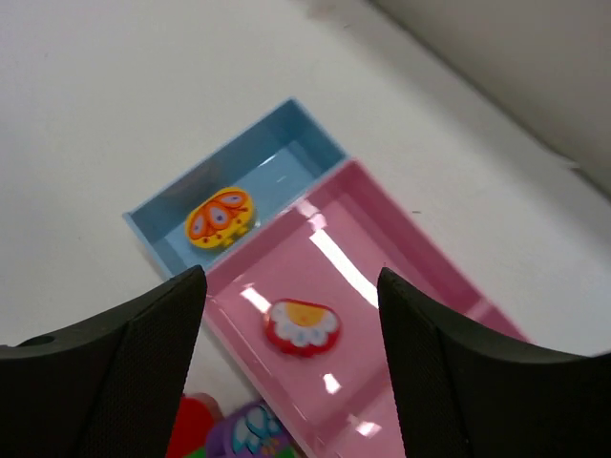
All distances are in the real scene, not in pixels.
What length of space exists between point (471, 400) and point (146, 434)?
81mm

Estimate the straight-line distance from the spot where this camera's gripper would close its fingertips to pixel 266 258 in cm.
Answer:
19.2

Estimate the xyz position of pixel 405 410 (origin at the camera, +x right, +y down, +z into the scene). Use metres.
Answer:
(0.029, 0.051, 0.108)

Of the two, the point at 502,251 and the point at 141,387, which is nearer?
the point at 141,387

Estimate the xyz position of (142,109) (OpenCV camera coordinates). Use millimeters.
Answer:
(-169, -130, 384)

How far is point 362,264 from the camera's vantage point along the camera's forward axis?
34.1 cm

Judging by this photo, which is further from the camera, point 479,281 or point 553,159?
point 553,159

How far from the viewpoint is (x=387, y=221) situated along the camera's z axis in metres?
0.330

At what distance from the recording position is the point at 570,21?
0.984 feet

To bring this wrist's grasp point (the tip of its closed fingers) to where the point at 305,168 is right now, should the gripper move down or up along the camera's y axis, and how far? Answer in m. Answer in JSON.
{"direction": "up", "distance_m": 0.081}

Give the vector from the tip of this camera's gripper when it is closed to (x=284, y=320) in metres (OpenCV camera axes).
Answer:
(-0.011, 0.051, 0.147)

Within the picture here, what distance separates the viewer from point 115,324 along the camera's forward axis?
3.44 inches

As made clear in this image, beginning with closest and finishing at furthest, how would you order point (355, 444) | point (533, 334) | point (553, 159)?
point (355, 444)
point (533, 334)
point (553, 159)

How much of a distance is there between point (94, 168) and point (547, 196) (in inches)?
17.63

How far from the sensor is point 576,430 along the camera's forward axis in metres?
0.045

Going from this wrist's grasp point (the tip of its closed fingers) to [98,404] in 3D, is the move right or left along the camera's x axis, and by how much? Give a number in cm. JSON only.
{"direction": "left", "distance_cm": 3.5}

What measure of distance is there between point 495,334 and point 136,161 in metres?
0.367

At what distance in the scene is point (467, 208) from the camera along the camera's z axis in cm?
36.0

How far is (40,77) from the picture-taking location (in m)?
0.392

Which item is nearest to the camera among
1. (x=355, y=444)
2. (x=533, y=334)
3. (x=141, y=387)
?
(x=141, y=387)

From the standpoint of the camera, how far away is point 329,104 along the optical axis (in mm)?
388

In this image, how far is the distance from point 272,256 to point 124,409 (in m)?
0.257

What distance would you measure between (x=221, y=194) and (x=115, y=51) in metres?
0.228

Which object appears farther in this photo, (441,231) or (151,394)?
(441,231)

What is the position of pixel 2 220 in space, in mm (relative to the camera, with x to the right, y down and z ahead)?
(-289, -13, 352)

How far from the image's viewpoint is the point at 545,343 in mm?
329

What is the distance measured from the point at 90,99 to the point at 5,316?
0.739 feet
